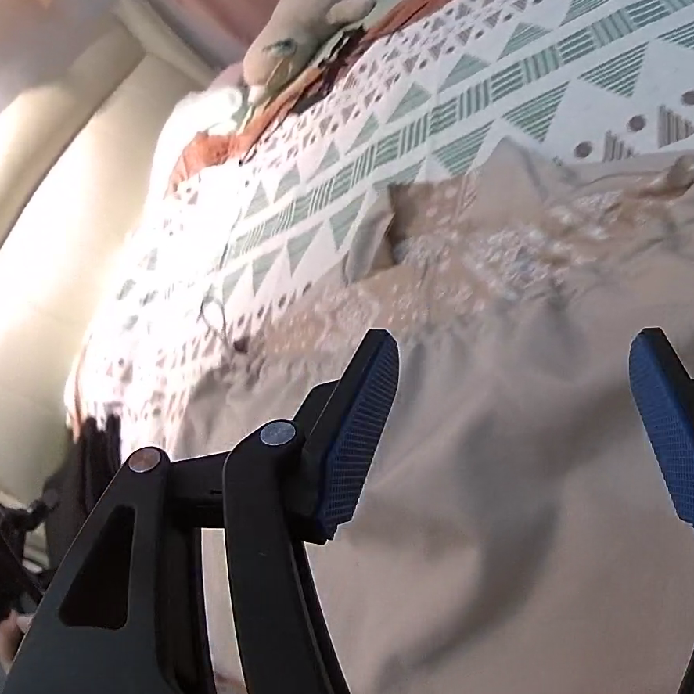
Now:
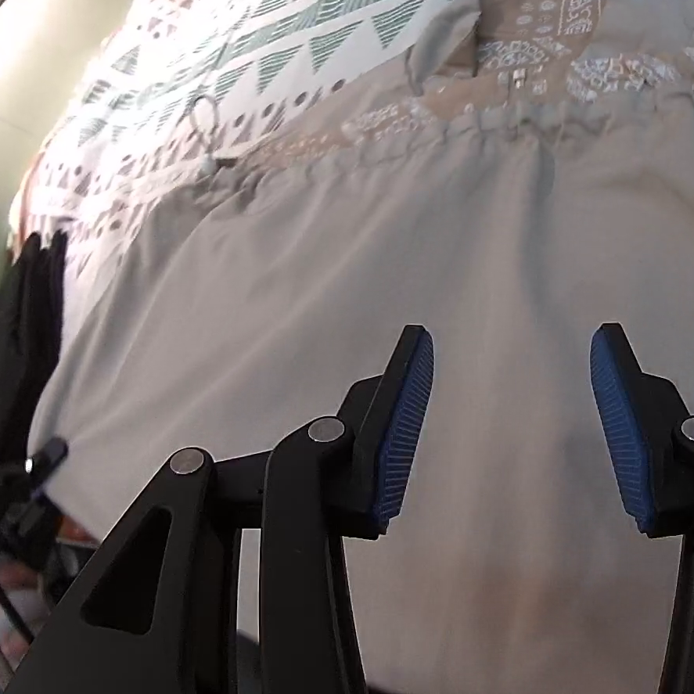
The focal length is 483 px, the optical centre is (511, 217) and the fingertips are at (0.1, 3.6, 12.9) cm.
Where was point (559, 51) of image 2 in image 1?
[454, 239]
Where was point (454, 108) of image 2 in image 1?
[389, 289]
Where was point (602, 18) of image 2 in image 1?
[481, 201]
